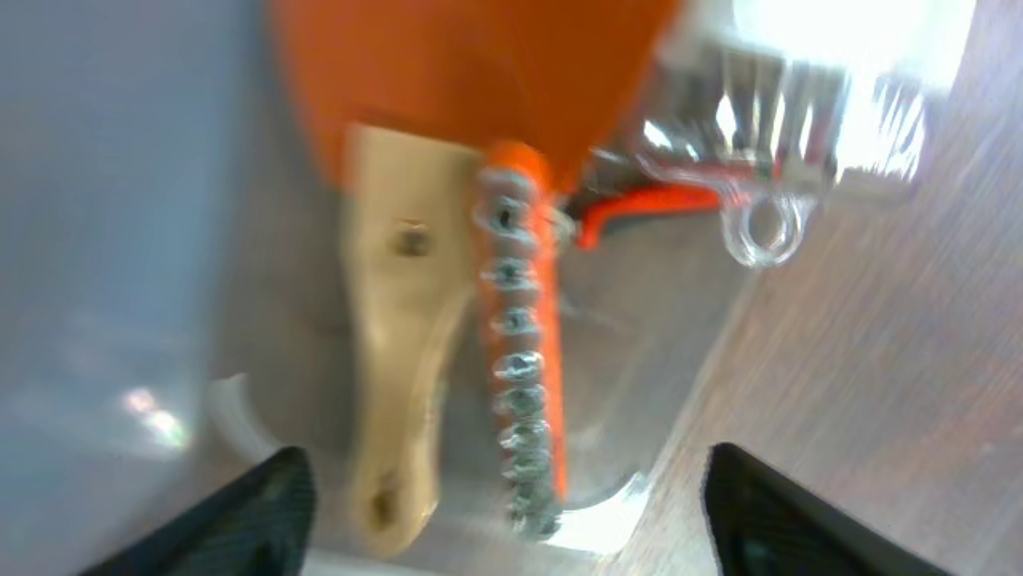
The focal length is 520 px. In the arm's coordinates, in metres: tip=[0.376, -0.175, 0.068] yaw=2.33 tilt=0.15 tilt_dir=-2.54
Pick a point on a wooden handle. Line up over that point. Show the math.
Wooden handle: at (406, 263)
Where the gripper would land: (506, 371)
Gap right in the image ≈ -0.026 m
Gap up in the image ≈ 0.026 m
Image right, in the arm's axes = (cos(yaw), sin(yaw)) = (cos(2.33), sin(2.33)) = (-0.688, 0.725)
Image up, in the arm's axes = (-sin(yaw), cos(yaw)) = (-0.725, -0.688)
Move = gap right × image right + gap up × image up = -0.026 × (-0.688, 0.725) + 0.026 × (-0.725, -0.688) = (-0.001, -0.037) m
New position = tip + move = (0.376, -0.175) + (-0.001, -0.037) = (0.375, -0.212) m
Length of the move = √((-0.001)² + (-0.037)²) = 0.037 m
Lined up to begin with (within 0.02 m)? 0.037 ≥ 0.02, so no
